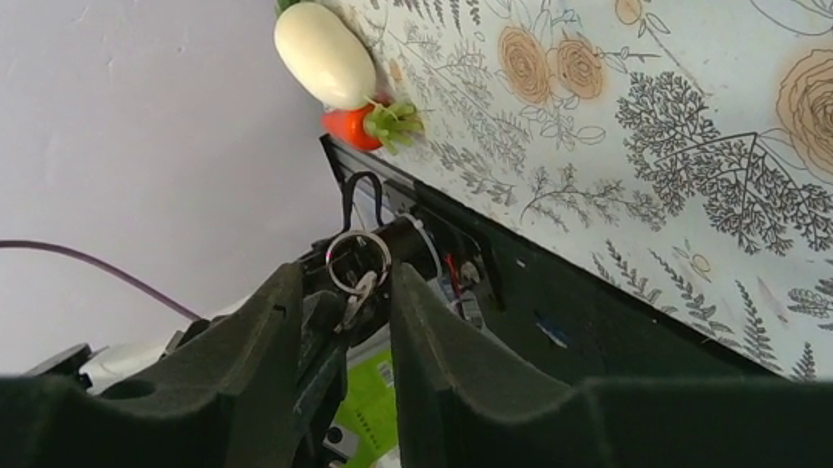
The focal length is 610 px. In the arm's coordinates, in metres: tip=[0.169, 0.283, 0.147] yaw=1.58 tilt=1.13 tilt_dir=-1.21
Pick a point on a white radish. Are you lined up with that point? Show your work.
White radish: pixel (322, 51)
Going straight down, the gripper lands at: (765, 71)
Gap right in the picture ≈ -0.229 m
Gap up in the picture ≈ -0.253 m (measured in the arm's xy plane; from this camera angle, the point appears above the landing spot)
Picture right, in the arm's axes = (cos(yaw), sin(yaw)) = (cos(1.58), sin(1.58)) = (-0.009, 1.000)
Picture up, in the arm's axes = (-sin(yaw), cos(yaw)) = (-1.000, -0.009)
Move = gap right · picture right + gap up · picture up = -0.229 · (-0.009, 1.000) + (-0.253) · (-1.000, -0.009) = (0.255, -0.227) m
New position = tip + move = (0.169, 0.283) + (0.255, -0.227) = (0.424, 0.056) m
Distance to move = √(0.255² + (-0.227)²) = 0.341 m
Lined up (within 0.02 m)? 0.341 ≥ 0.02, so no
